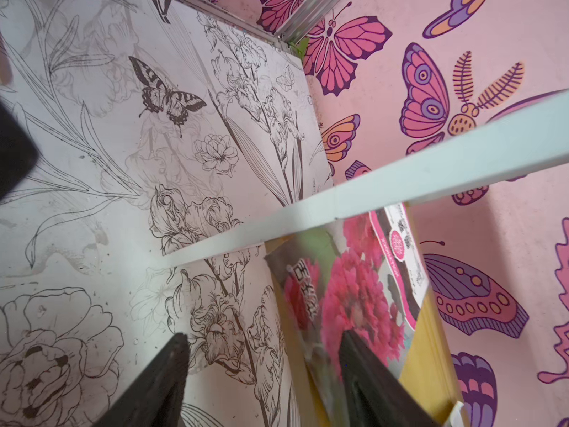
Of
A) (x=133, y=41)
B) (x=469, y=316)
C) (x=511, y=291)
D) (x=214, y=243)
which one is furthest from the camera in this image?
(x=469, y=316)

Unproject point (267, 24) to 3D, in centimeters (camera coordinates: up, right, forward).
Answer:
(36.1, -3.6, 48.3)

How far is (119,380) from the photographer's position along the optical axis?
18.3 cm

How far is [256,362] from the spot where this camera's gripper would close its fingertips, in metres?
0.21

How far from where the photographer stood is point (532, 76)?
326 millimetres

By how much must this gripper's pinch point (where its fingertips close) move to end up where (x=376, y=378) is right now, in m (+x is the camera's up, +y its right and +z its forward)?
(0.005, 0.034, -0.023)

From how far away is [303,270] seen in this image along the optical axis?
114 millimetres

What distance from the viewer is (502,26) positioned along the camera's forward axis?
33.5 cm

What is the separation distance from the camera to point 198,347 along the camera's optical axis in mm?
234

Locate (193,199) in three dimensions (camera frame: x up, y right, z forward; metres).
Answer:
(0.015, -0.103, 0.261)

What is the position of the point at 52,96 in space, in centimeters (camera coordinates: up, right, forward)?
(9.3, -19.9, 18.6)

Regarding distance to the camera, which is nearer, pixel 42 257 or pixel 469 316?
pixel 42 257

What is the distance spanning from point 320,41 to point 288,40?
7.2cm

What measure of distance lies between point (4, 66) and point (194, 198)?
0.18 m

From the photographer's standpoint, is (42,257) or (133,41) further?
(133,41)

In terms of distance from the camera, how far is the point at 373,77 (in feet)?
1.45

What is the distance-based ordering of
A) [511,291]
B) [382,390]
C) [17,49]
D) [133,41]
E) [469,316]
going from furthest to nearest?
[469,316] → [511,291] → [133,41] → [17,49] → [382,390]

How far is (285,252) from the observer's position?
0.11m

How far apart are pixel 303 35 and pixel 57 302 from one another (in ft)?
1.89

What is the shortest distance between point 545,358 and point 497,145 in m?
0.47

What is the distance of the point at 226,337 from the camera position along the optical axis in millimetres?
257

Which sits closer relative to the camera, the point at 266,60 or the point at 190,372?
the point at 190,372

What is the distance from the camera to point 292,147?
411mm

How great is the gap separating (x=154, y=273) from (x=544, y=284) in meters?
0.48

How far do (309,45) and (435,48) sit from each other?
23.7 cm

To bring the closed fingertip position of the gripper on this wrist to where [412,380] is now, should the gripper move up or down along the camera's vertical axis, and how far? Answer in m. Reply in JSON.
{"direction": "down", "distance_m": 0.060}

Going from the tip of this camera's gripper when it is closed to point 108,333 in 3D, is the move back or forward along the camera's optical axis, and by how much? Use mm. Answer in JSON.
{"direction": "forward", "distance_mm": 88}
